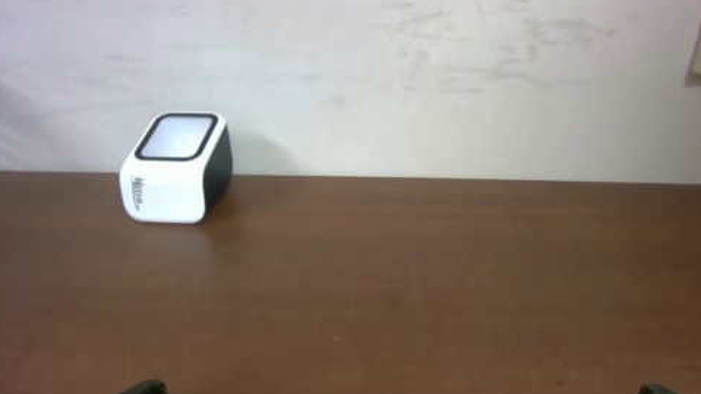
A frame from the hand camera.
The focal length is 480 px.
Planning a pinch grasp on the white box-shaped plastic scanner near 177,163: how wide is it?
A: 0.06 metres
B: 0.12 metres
B: 0.12 metres
